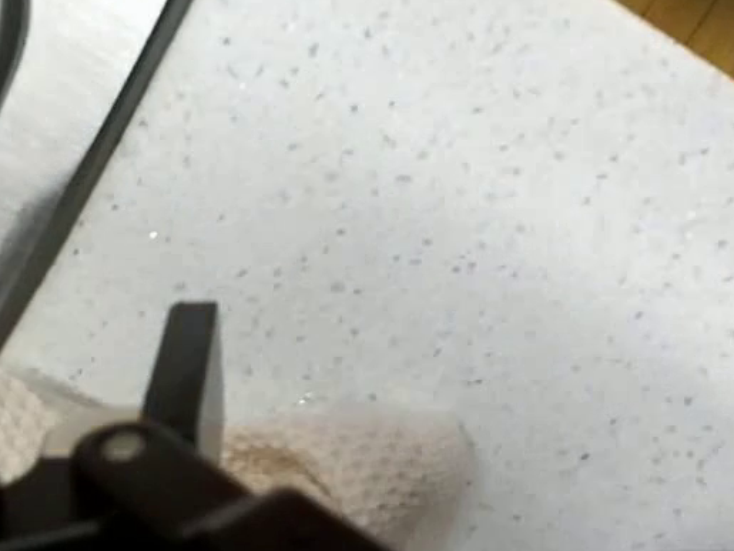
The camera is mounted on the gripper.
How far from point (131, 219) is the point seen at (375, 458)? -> It comes to 9.5 centimetres.
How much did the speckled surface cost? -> Can't tell from the photo.
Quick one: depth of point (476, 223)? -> It's about 29.9 centimetres away.
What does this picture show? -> It shows a close view of a dark gripper above a speckled whitish surface, next to a dimpled off-white material with a brown mark.
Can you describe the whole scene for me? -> A pale speckled surface fills most of the view, with a dark strip and a shiny metallic area at the left and a bit of wood-coloured floor or surface at the top right. Along the bottom lies a textured, off-white piece of material with a brownish patch. A dark gripper reaches in from the lower left, partly covering that material.
